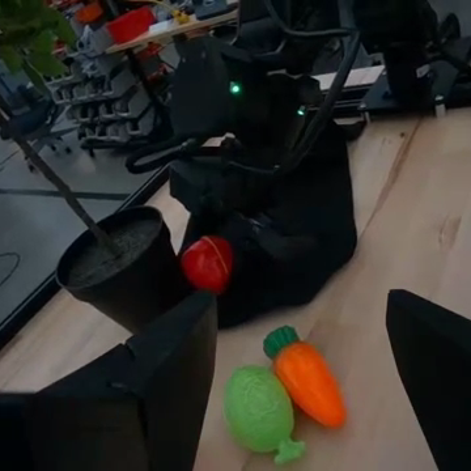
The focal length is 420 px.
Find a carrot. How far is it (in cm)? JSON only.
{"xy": [302, 381], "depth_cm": 30.8}
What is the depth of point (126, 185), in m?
3.281
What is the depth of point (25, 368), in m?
0.492
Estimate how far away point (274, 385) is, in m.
0.310
